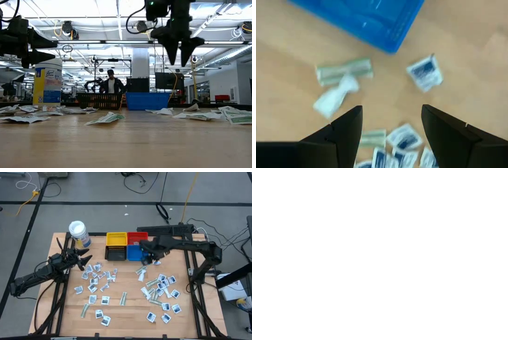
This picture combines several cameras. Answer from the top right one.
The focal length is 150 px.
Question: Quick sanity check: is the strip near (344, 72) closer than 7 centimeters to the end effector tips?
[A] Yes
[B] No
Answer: B

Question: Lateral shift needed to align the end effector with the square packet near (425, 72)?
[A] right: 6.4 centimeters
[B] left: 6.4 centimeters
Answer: A

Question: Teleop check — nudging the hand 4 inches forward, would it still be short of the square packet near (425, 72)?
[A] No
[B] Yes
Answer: B

